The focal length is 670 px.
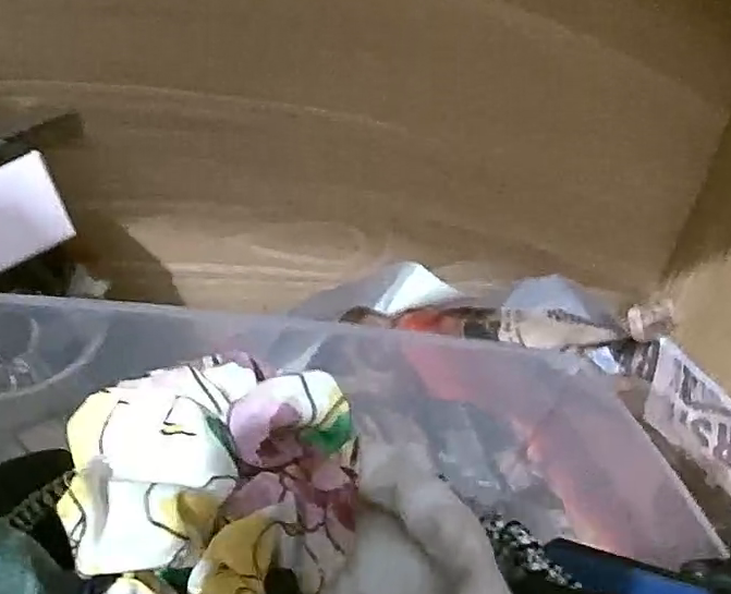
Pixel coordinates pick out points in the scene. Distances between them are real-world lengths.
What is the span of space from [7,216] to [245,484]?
145 millimetres

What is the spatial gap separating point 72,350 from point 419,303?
23.2cm

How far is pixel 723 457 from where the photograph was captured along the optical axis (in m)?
0.420

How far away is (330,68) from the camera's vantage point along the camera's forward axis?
0.991 feet

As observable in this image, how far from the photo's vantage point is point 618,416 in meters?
0.254

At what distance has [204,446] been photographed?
0.110m

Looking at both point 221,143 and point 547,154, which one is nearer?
point 221,143

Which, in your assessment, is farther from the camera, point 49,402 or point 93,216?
point 93,216

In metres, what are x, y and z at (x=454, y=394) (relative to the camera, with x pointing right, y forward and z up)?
(0.040, 0.291, -0.041)

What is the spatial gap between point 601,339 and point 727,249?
12.1 centimetres

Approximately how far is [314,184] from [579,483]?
0.186 meters

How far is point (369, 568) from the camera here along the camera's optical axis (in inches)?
4.43

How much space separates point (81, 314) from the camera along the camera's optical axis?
183 millimetres

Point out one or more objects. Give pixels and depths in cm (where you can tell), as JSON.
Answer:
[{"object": "floral cloth", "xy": [215, 483], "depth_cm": 10.6}, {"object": "white cloth", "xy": [443, 592], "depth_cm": 11.1}, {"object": "wooden back wall", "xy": [291, 80], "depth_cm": 29.7}, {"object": "clear plastic bin", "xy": [8, 330]}]

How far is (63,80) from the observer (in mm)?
250

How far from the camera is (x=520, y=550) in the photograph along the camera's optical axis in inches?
6.76

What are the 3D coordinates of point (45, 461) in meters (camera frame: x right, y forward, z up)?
(-0.093, 0.176, -0.047)

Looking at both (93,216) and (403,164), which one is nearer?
(93,216)
